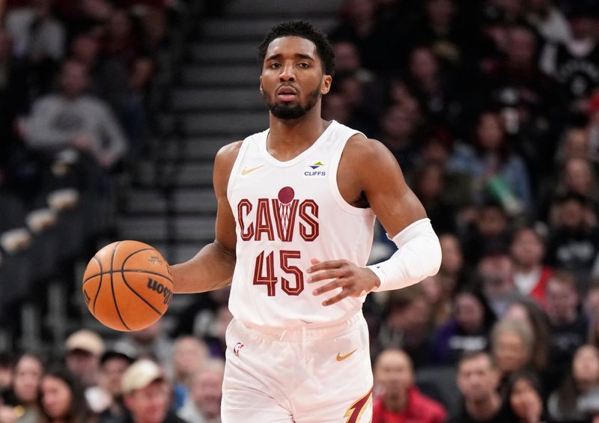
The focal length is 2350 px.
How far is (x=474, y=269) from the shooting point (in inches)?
754

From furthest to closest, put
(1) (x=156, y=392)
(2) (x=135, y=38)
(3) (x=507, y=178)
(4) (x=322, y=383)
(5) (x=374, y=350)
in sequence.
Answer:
(2) (x=135, y=38) > (3) (x=507, y=178) > (5) (x=374, y=350) > (1) (x=156, y=392) > (4) (x=322, y=383)

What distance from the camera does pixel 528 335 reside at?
637 inches

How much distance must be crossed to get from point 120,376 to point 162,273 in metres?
7.71

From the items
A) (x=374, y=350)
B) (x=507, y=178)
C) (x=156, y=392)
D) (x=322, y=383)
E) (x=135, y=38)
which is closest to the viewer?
(x=322, y=383)

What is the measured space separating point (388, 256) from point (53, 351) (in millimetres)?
3393

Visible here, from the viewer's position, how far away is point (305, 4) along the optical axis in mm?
26266

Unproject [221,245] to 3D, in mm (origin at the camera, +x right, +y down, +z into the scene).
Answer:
(-343, 148, 10305)

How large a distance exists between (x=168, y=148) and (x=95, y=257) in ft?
48.7

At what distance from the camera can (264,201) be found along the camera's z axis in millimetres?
9336

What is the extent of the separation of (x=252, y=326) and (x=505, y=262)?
915 cm

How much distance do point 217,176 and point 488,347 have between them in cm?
726

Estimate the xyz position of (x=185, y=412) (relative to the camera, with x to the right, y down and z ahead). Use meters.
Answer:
(-0.79, 1.38, 16.22)

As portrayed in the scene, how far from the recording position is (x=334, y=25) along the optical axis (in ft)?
84.0

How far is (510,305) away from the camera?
18.1 metres

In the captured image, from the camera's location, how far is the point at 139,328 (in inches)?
376

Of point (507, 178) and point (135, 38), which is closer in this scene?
point (507, 178)

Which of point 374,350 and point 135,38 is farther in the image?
point 135,38

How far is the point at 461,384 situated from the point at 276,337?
19.6 ft

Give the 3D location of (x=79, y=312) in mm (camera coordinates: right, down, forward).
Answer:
(-2053, 944, 21969)

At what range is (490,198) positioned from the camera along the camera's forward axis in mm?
20266

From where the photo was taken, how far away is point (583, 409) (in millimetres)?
15539

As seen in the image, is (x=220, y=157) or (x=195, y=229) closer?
(x=220, y=157)
